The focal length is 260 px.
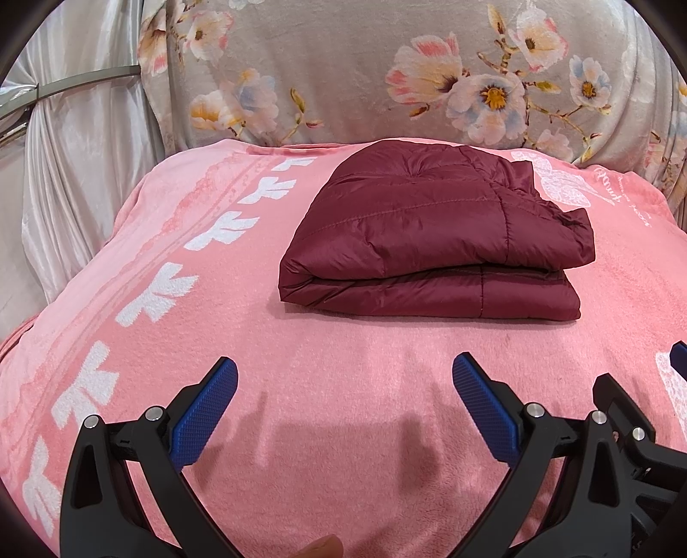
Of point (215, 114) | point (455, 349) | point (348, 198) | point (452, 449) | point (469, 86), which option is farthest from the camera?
point (215, 114)

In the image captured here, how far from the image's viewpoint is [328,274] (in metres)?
0.187

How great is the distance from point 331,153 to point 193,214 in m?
0.343

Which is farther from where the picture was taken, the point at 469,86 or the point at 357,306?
the point at 469,86

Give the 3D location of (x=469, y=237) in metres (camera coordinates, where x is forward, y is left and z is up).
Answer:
(0.159, -0.082, 0.027)

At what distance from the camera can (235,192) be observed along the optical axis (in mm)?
488

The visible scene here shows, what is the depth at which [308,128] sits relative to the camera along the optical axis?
59.6 centimetres

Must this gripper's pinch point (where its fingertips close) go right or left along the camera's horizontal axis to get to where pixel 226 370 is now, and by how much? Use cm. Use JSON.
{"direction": "left", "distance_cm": 4.9}

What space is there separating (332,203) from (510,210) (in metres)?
0.148

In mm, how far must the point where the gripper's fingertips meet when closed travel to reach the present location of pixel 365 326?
66

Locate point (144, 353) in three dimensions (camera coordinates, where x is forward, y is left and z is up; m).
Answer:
(0.189, 0.186, -0.069)

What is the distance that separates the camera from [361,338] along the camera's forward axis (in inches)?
7.32

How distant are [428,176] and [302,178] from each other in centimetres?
31.1

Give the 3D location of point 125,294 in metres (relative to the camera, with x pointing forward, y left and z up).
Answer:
(0.267, 0.295, -0.021)

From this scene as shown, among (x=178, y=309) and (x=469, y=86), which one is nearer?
(x=178, y=309)

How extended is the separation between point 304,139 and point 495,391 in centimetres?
69.7

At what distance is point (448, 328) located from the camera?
18.0 cm

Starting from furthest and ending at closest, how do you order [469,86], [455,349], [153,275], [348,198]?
[469,86] > [153,275] > [348,198] > [455,349]

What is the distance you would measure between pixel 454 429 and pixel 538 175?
0.552 meters

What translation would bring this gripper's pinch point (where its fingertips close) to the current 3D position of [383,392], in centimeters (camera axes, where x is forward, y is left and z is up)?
(1.9, -2.4, -3.4)

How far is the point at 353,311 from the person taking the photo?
7.76 inches

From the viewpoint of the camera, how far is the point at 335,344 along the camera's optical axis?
18.5cm

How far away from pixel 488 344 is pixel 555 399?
0.066m

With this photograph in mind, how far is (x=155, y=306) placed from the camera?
241 mm

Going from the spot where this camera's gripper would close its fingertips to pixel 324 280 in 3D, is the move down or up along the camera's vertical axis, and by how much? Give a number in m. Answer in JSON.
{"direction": "up", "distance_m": 0.034}

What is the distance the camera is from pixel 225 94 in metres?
0.523

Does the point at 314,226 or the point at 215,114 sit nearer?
the point at 314,226
